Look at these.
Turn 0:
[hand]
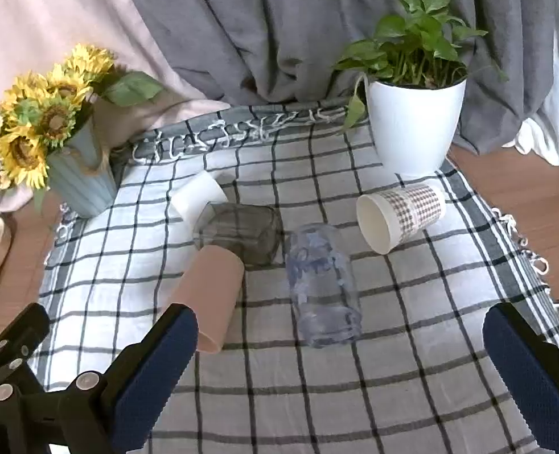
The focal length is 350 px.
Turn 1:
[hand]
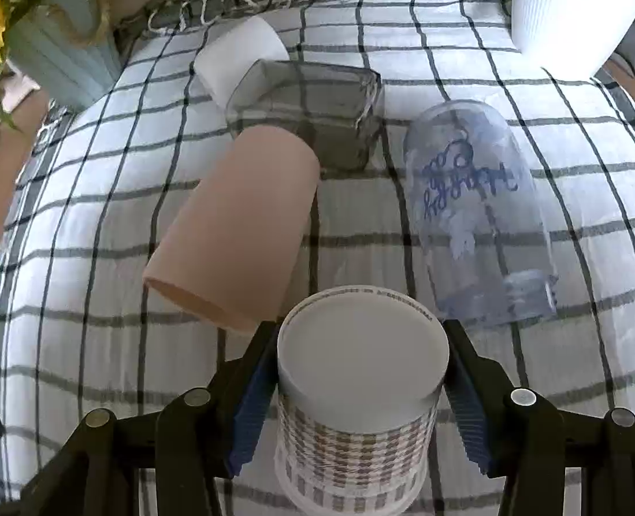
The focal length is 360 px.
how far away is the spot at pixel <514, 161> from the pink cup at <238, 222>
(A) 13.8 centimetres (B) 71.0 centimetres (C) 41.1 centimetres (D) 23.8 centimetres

A

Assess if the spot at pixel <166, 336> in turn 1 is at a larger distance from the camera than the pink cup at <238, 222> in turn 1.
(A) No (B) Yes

B

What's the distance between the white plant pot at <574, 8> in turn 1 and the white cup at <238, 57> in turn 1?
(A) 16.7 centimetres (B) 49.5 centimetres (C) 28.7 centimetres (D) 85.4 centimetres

C

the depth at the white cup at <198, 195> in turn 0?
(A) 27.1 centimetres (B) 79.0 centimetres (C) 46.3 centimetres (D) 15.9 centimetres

C

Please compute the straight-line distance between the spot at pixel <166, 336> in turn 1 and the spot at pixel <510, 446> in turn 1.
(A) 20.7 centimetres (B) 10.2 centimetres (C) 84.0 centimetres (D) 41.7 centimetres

A

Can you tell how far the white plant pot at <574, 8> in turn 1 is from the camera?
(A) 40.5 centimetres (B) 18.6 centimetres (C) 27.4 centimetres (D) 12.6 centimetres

B

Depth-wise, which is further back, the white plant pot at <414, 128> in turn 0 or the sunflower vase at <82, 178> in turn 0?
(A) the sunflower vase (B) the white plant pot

A

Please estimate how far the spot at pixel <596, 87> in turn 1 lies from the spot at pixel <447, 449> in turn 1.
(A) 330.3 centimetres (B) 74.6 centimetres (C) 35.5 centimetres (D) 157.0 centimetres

C

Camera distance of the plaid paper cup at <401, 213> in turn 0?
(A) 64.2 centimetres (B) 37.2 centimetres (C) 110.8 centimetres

B

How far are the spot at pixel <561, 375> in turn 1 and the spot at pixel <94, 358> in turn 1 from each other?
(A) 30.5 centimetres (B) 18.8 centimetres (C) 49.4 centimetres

A

